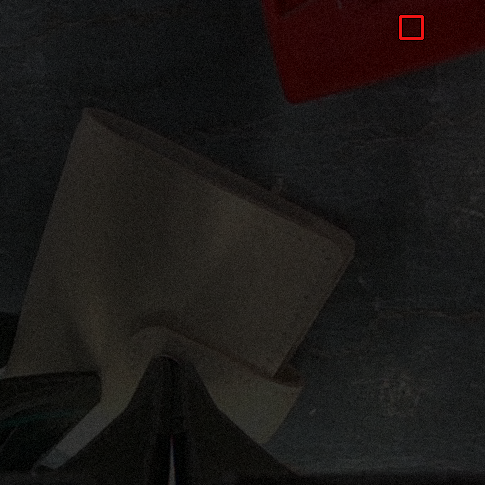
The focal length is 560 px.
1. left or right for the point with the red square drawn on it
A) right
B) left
A)
